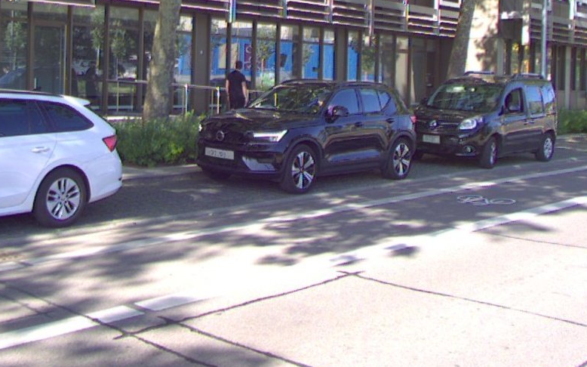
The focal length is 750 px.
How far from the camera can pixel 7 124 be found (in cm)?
749

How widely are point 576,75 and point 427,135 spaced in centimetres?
2716

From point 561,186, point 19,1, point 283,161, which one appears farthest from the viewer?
point 19,1

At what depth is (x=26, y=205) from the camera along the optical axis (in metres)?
7.65

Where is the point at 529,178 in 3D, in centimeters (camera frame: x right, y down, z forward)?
(395, -14, 1394)

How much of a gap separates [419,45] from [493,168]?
66.9ft

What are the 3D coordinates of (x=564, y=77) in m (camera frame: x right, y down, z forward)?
(12.80, -5.02, 38.71)

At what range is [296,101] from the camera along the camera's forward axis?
13276 millimetres

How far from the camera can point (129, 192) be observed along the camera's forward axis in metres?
10.2

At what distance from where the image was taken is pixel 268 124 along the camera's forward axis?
10.8 metres

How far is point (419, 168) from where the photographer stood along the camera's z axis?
14.5m

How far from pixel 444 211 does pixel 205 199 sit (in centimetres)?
302

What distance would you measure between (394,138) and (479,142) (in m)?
2.85

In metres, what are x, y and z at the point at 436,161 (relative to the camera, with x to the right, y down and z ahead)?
(2.80, -0.47, 15.90)

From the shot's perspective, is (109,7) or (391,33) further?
(391,33)

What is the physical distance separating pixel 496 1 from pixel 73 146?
27.8 meters

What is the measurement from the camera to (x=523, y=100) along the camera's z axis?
16.7 metres

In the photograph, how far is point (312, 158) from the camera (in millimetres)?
11304

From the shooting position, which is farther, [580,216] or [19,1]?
[19,1]

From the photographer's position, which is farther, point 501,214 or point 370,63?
point 370,63

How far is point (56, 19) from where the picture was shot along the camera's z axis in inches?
729

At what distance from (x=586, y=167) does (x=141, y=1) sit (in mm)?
11680

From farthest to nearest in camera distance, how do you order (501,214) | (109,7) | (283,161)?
(109,7)
(283,161)
(501,214)
